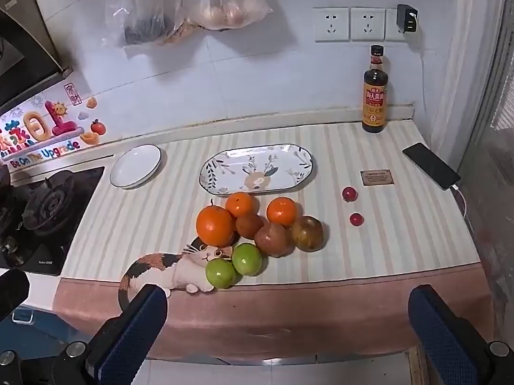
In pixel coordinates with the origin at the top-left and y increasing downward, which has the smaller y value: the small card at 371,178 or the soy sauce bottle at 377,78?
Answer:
The soy sauce bottle.
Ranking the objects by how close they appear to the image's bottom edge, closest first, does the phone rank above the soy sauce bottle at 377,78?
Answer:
Yes.
